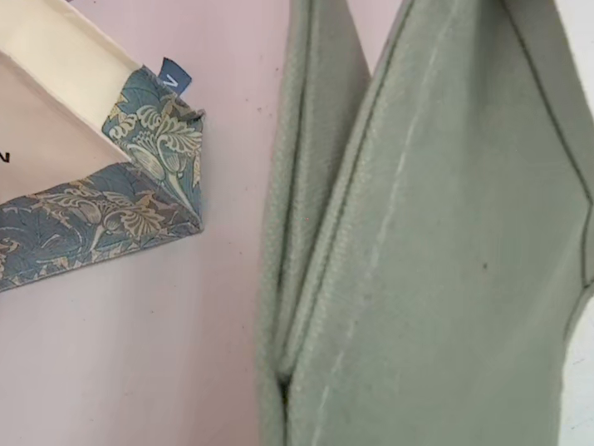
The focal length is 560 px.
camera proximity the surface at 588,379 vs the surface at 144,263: The surface at 588,379
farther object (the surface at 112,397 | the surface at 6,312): The surface at 6,312
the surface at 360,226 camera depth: 100 millimeters
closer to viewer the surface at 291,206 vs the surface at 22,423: The surface at 291,206
